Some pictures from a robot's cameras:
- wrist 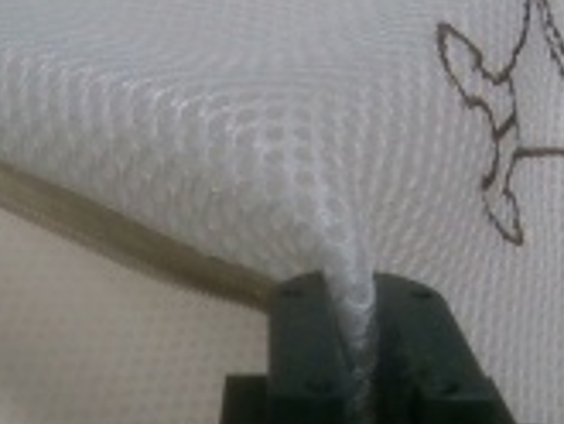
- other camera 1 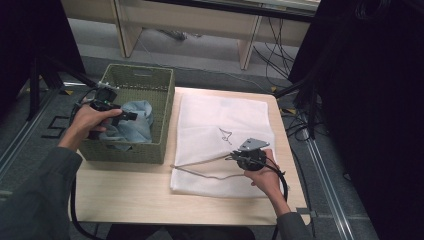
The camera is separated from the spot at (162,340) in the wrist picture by 182 mm.
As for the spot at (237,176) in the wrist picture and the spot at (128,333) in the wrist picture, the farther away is the spot at (128,333) in the wrist picture.
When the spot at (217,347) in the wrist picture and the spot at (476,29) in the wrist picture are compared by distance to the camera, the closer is the spot at (217,347) in the wrist picture.
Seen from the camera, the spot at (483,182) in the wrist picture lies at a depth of 206 mm.
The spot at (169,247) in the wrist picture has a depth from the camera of 145 mm.
